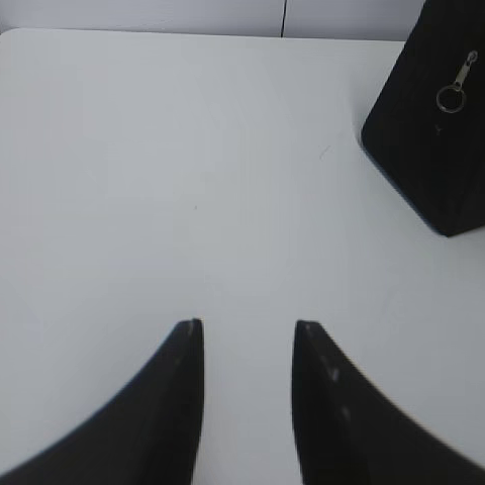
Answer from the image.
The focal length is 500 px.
### In the gripper's frame of reference, is the zipper at <460, 80> up or down from the jaws' axis, and how much?
Options: down by 0.04 metres | up by 0.04 metres
up by 0.04 metres

### Does the TCP fall short of the zipper at <460, 80> after 0.7 metres along its heading?
Options: No | Yes
No

### Which way is the zipper at <460, 80> from the gripper, left or right?
Options: left | right
right

